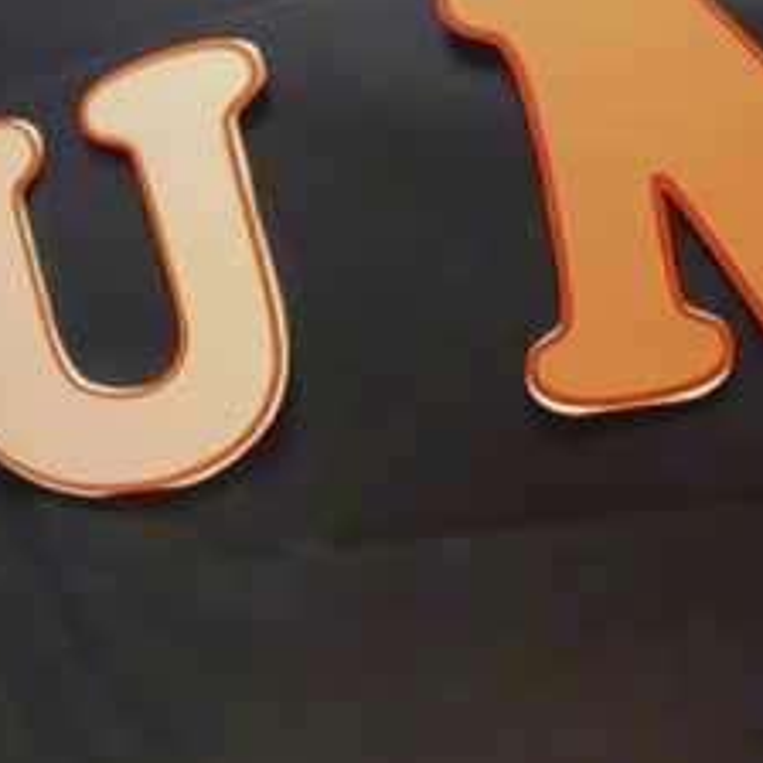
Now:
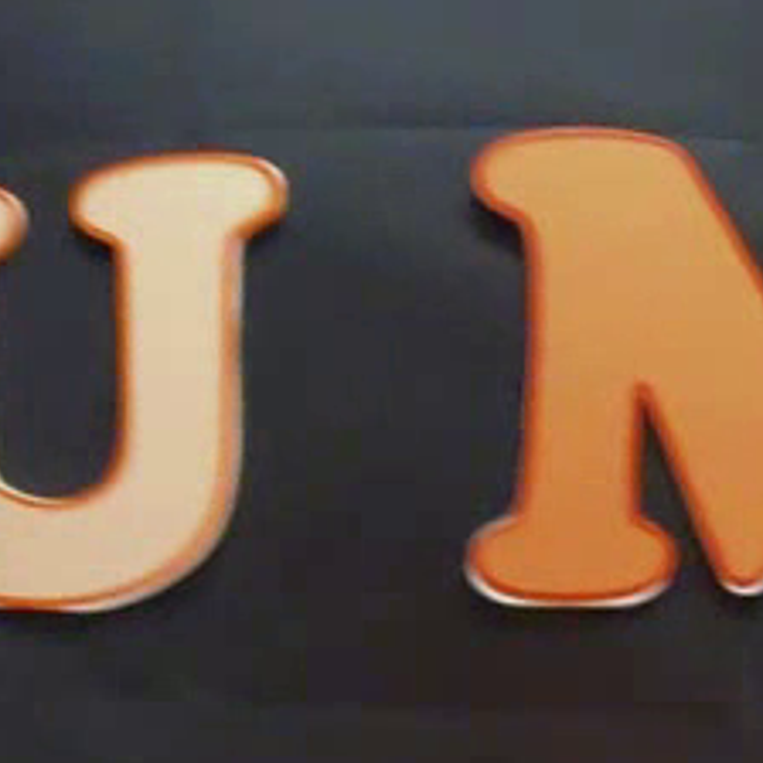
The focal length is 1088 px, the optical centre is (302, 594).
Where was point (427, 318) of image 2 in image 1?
[430, 153]
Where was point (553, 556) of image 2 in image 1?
[609, 360]
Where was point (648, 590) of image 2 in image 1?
[715, 380]
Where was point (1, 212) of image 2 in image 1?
[22, 139]
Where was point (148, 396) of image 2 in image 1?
[191, 277]
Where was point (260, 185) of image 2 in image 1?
[239, 62]
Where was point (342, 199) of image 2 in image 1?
[323, 57]
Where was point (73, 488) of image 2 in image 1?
[148, 374]
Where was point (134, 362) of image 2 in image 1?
[171, 249]
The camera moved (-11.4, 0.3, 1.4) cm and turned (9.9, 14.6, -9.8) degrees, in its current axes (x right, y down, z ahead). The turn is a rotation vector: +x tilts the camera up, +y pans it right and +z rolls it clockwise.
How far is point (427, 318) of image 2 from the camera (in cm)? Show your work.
In image 1: (430, 153)
Lens distortion: too large to triangulate
Estimated depth ≈ 62.7 cm
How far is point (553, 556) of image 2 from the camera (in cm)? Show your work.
In image 1: (609, 360)
Lens distortion: too large to triangulate
Estimated depth ≈ 62.5 cm
